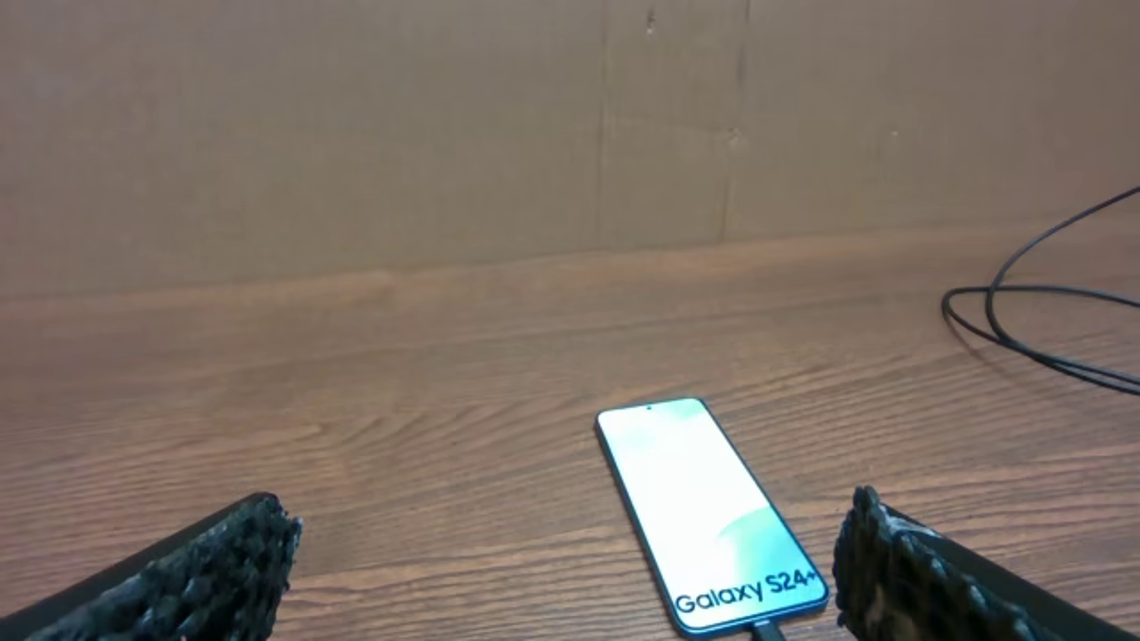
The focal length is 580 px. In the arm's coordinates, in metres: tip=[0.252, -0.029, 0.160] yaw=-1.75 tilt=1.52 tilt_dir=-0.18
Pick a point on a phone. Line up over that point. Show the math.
Phone: at (734, 568)
Going straight down, the gripper lands: below the picture
Offset right in the picture ≈ 0.079 m
Offset up in the picture ≈ 0.117 m
Picture right, in the arm's axes = (cos(yaw), sin(yaw)) = (cos(-1.75), sin(-1.75)) = (-0.178, -0.984)
Picture up, in the arm's axes = (-sin(yaw), cos(yaw)) = (0.984, -0.178)
Move = offset right * picture right + offset up * picture up = 0.079 * (-0.178, -0.984) + 0.117 * (0.984, -0.178) = (0.101, -0.099) m
Target = tip + move = (0.252, -0.029) + (0.101, -0.099) = (0.353, -0.128) m
Length of the move = sqrt(0.101^2 + (-0.099)^2) = 0.141 m
Lined up already (within 0.02 m)? 0.141 >= 0.02, so no
